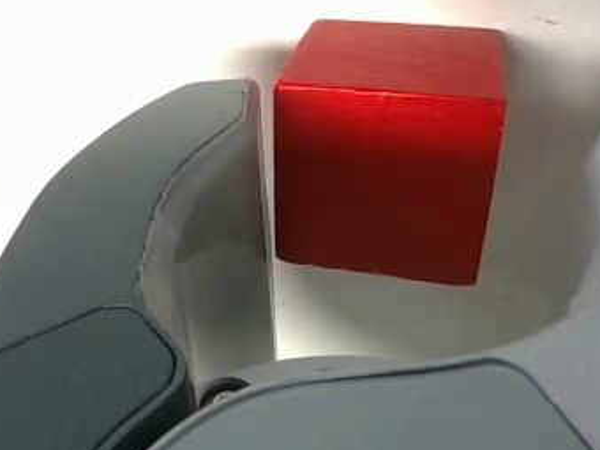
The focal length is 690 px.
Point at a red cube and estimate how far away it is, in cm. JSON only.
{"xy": [389, 147], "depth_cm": 12.1}
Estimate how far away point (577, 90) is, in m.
0.148
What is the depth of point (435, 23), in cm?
14.9
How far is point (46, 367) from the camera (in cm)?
7.0
